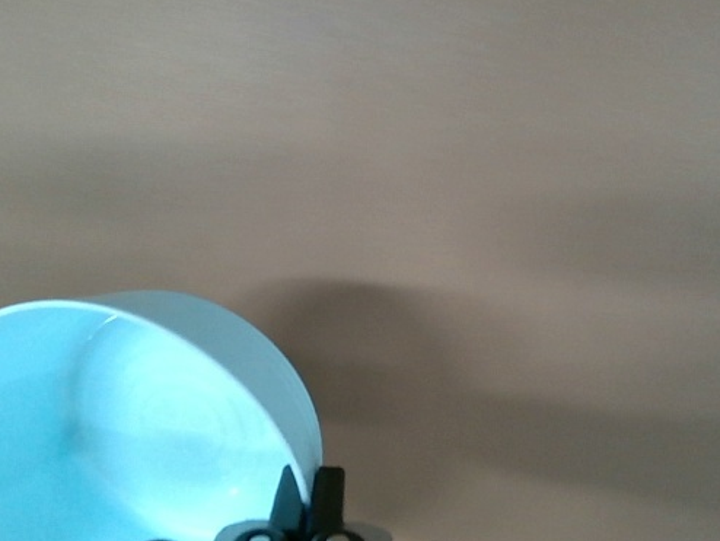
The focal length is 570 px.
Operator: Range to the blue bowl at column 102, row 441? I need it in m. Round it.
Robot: 0.19
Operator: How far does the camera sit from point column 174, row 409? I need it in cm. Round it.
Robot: 18
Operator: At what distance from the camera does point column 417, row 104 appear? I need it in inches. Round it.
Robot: 8
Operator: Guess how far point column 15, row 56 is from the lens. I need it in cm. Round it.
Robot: 24
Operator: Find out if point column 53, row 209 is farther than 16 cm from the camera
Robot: yep
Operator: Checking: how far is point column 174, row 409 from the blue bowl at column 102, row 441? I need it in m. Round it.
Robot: 0.03
